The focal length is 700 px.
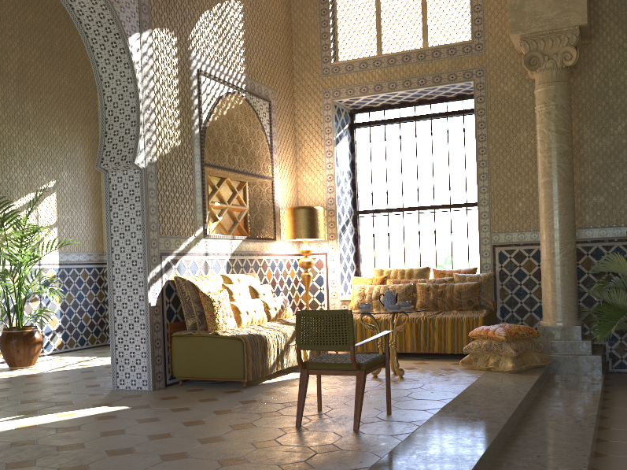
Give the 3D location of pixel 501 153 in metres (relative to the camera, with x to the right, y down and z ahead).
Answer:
(3.42, -1.47, 12.71)

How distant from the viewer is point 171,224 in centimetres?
1034

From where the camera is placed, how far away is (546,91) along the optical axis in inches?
454

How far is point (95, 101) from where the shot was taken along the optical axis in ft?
54.2

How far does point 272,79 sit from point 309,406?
7463 mm

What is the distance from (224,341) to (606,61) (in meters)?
8.05

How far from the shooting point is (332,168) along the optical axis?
14.1 meters

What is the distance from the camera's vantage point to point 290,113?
46.8 feet

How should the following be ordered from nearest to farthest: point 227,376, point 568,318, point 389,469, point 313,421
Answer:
point 389,469
point 313,421
point 227,376
point 568,318

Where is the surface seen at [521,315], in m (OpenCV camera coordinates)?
(3.76, 1.45, 12.46)

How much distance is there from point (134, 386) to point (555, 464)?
6003mm

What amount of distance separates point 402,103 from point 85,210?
7.48 m

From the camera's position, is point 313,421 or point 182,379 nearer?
point 313,421

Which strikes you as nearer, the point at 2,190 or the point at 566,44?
the point at 566,44

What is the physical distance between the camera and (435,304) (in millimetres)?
12304

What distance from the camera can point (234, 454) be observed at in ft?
20.1

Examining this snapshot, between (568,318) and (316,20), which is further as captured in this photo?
(316,20)

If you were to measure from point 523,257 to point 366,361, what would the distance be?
6.29m

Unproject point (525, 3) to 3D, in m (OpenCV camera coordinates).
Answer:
(3.47, -3.77, 11.54)

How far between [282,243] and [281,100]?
2.83 metres

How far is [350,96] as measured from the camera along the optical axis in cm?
1396

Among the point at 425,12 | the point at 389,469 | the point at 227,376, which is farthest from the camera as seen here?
the point at 425,12

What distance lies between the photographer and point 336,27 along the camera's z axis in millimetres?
14407
